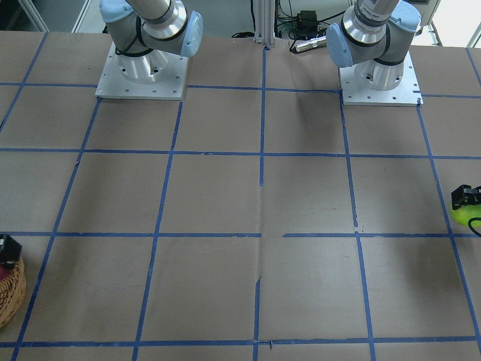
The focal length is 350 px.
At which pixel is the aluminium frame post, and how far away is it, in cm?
(264, 33), 115.8 cm
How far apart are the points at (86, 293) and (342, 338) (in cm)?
56.8
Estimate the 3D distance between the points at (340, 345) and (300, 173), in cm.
43.0
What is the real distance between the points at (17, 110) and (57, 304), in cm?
60.5
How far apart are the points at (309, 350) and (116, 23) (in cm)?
92.1
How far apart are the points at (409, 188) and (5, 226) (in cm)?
101.2
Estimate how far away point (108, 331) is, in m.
0.729
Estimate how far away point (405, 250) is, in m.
0.852
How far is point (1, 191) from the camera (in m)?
0.877
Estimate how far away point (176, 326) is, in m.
0.742
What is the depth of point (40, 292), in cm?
76.6
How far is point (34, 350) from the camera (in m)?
0.708
